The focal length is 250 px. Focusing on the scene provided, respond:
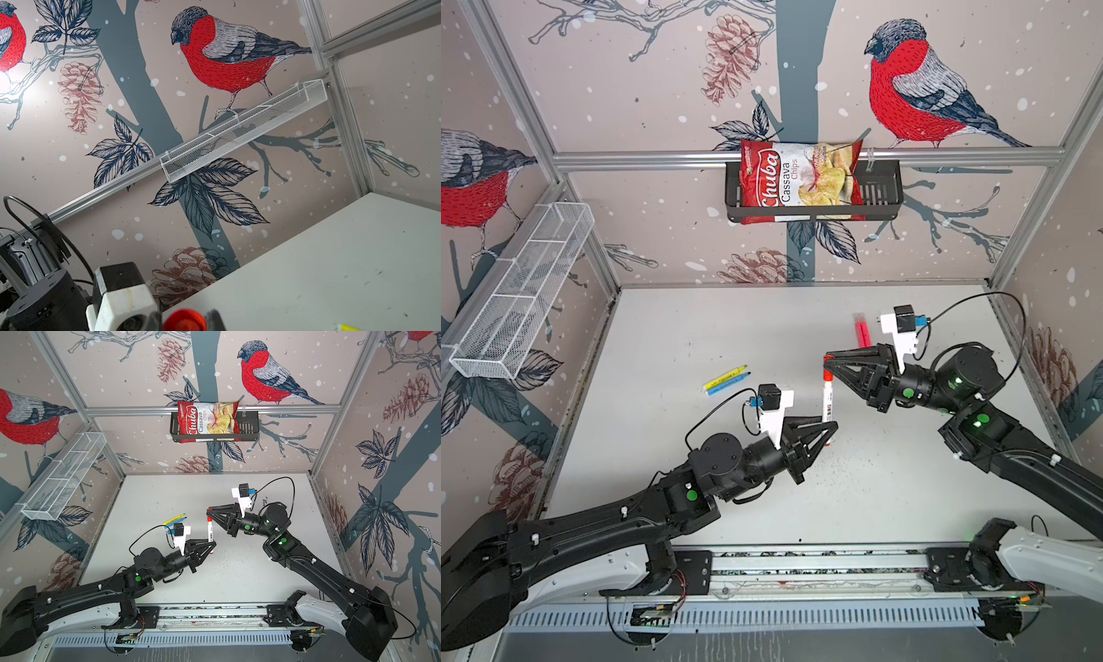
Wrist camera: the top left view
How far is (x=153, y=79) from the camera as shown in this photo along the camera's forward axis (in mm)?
668

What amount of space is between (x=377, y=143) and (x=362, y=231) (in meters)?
0.25

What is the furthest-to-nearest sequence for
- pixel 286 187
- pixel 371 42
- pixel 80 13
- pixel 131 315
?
pixel 286 187 > pixel 371 42 > pixel 80 13 > pixel 131 315

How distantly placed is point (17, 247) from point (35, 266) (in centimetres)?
6.0

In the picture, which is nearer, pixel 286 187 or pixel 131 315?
pixel 131 315

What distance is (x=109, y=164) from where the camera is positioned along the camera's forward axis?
2.152 ft

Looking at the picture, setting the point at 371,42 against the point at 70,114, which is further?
the point at 371,42

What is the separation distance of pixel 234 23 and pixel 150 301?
2.356 feet

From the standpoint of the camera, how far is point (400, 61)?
63.1 centimetres

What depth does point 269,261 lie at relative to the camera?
0.70 metres

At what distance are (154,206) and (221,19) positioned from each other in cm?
51.5

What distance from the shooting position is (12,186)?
1.921 feet

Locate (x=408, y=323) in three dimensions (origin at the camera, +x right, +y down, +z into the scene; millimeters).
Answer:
(301, 243, 444)

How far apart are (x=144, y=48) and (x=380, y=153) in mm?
707

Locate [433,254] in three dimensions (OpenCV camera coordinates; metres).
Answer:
(0.408, 0.165, 0.546)

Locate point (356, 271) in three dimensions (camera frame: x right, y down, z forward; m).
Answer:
(0.283, 0.215, 0.570)

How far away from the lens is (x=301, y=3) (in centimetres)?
75.0

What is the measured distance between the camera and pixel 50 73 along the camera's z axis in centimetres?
59.0

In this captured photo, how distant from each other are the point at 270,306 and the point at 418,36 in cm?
60.4

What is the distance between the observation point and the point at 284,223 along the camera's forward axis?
0.83m

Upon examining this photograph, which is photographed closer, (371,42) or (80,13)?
(80,13)

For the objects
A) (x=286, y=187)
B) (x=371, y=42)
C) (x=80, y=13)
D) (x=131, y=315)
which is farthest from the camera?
(x=286, y=187)

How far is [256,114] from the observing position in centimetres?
69.7
